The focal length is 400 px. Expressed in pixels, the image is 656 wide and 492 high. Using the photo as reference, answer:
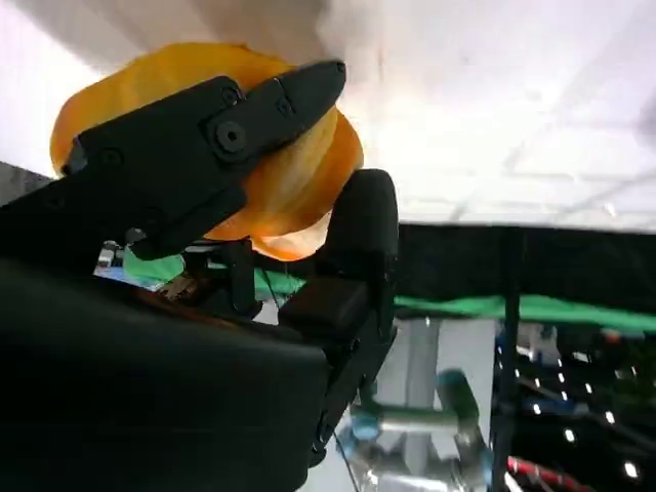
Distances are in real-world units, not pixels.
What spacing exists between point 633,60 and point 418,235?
67.8cm

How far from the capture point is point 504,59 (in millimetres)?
145

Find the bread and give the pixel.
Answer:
(297,185)

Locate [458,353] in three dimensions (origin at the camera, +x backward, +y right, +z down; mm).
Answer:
(-1353, 439, 349)

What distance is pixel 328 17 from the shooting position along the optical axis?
13.2 centimetres

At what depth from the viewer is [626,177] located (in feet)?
0.84

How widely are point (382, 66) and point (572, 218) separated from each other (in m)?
0.33

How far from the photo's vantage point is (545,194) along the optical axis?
31.6cm

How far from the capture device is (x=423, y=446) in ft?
4.89

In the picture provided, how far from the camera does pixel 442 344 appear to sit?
1.37 m

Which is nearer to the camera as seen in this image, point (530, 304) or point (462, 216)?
point (462, 216)

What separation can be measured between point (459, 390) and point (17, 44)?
1.39m

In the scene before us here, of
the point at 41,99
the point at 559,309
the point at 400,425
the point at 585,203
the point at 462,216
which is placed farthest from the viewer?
the point at 400,425

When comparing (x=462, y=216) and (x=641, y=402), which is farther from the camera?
(x=641, y=402)

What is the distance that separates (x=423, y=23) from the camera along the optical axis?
131 mm

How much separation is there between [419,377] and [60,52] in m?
1.32

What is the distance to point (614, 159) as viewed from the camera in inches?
8.90

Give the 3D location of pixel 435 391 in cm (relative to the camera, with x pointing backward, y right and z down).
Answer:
(-133.8, 35.5, 47.2)
